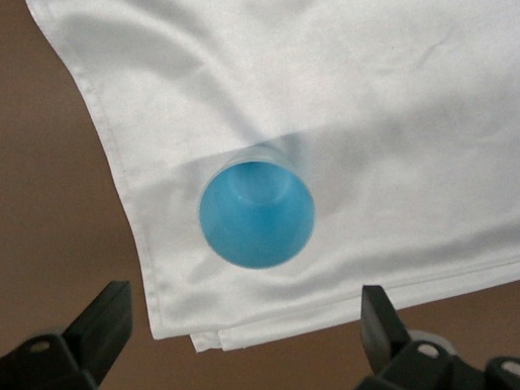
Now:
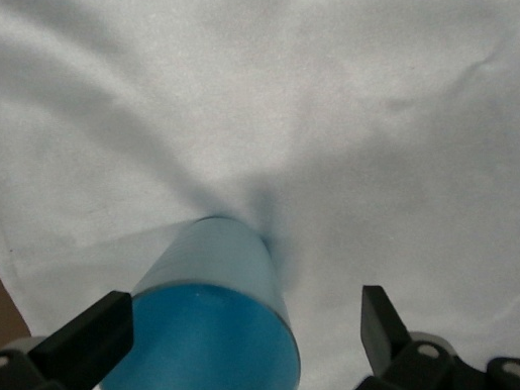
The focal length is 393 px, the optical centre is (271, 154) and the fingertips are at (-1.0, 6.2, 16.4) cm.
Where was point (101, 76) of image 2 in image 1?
[192, 51]
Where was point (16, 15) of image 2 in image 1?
[143, 13]
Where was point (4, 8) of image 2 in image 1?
[136, 9]
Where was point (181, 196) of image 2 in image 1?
[238, 132]
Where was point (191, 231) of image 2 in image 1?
[241, 153]
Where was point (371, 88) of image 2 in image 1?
[365, 60]
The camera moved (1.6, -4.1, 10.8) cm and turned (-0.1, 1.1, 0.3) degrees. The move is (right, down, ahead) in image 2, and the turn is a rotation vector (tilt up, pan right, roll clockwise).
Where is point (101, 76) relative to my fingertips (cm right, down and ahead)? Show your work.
Match in image 1: (192, 51)
Lens distortion: small
With the camera's turn undone = (192, 51) rotated by (0.1, -1.1, -0.3) degrees = (184, 50)
Parallax in x = 184 - 101 = 83 px
Pixels from centre = 184 - 271 = -87 px
Depth = (focal length * move right - pixels from centre * move ahead) / parallax = (393 * 1.6 - (-87) * 10.8) / 83 = (628.8 - (-939.6)) / 83 = 1568.4 / 83 = 18.9 cm
Right of the camera = (x - centre x) * depth / focal length = (101 - 271) * 18.9 / 393 = -8.2 cm
Down from the camera = (y - centre y) * depth / focal length = (76 - 154) * 18.9 / 393 = -3.8 cm
Offset = (right, down, depth) - fingertips = (-8.2, -3.8, 18.9) - (-1.0, 6.2, 16.4) = (-7.2, -10.0, 2.5) cm
Would closing now pinch that exact spot? no
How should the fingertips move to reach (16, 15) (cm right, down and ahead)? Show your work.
Match in image 1: (143, 13)
Lens distortion: small
With the camera's turn undone = (143, 13) rotated by (0.1, -1.1, -0.3) degrees = (134, 12)
Parallax in x = 134 - 16 = 118 px
Pixels from centre = 134 - 271 = -137 px
Depth = (focal length * move right - pixels from centre * move ahead) / parallax = (393 * 1.6 - (-137) * 10.8) / 118 = (628.8 - (-1479.6)) / 118 = 2108.4 / 118 = 17.9 cm
Right of the camera: about -11.8 cm
Down from the camera: about -6.4 cm
Offset = (right, down, depth) - fingertips = (-11.8, -6.4, 17.9) - (-1.0, 6.2, 16.4) = (-10.8, -12.6, 1.5) cm
Would closing now pinch that exact spot? no
